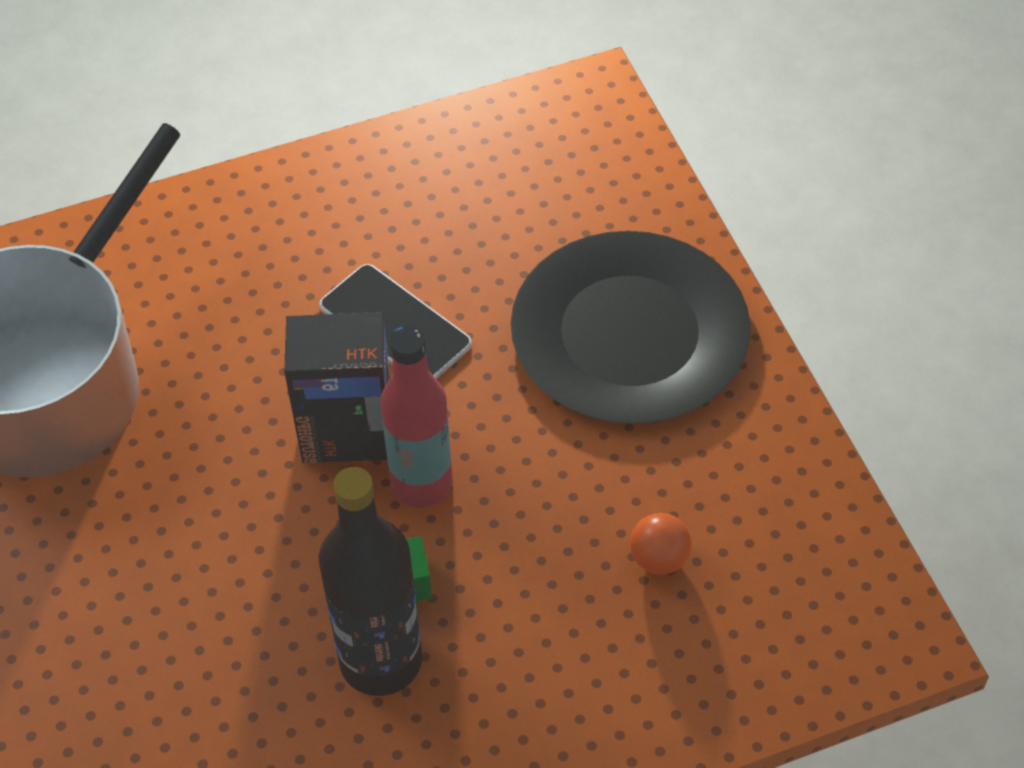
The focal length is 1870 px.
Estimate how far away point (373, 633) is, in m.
1.579
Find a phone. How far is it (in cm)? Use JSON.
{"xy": [397, 313], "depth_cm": 191.4}
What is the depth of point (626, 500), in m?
1.792
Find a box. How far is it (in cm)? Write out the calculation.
Position in the image: (337, 385)
Edge pixels: (288, 389), (385, 385)
Span in pixels = sqrt((385 - 288)**2 + (389 - 385)**2) = 97 px
Real span ~ 8.9 cm
Depth = focal length * real span / span in pixels = 1870 * 8.9 / 97 = 171.6 cm
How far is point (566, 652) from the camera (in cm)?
170.1
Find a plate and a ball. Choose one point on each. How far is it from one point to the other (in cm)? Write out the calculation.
Plate: at (630, 326), depth ~ 190.6 cm
Ball: at (660, 543), depth ~ 170.3 cm
Difference across the image ~ 20.4 cm
Depth difference = 190.6 - 170.3 = 20.3 cm
Distance = sqrt(difference across the image**2 + depth difference**2) = sqrt(20.4**2 + 20.3**2) = 28.8 cm
